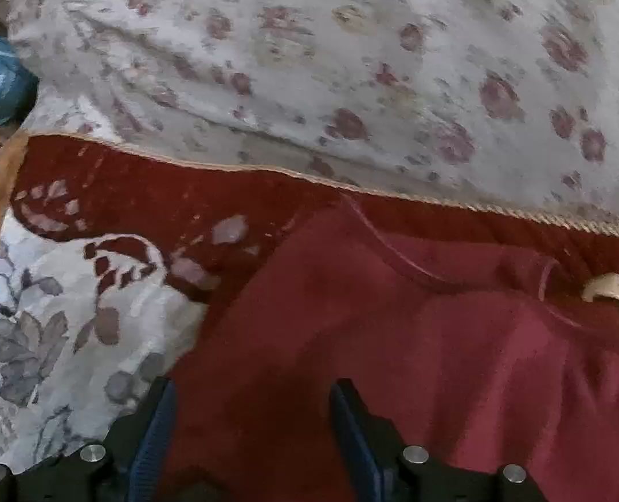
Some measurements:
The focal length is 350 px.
<question>what's the real distance the spot at pixel (59, 66) to the spot at pixel (390, 364)
Round it. Answer in a sentence.</question>
<answer>I get 58 cm.</answer>
<question>what's the real distance the spot at pixel (288, 161) to the spot at pixel (19, 494)
Round it. Answer in a sentence.</question>
<answer>I get 29 cm.</answer>
<question>what's the real distance the spot at pixel (505, 202) to the spot at pixel (520, 173)
Round it. Answer in a sentence.</question>
<answer>I get 3 cm.</answer>
<question>Measure how much further back the spot at pixel (288, 161) is relative to the spot at pixel (520, 173). Round it. Tell me briefly.</question>
<answer>10 cm more distance.</answer>
